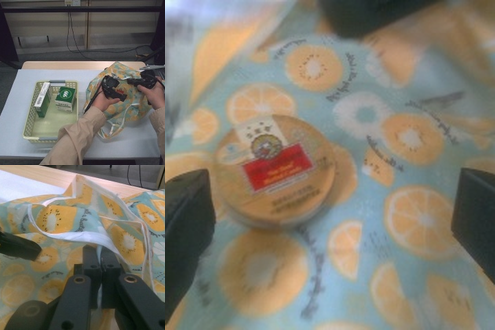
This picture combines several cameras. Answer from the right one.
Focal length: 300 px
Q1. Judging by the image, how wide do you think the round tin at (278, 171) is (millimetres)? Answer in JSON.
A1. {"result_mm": 66}

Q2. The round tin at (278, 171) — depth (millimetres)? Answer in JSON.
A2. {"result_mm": 167}

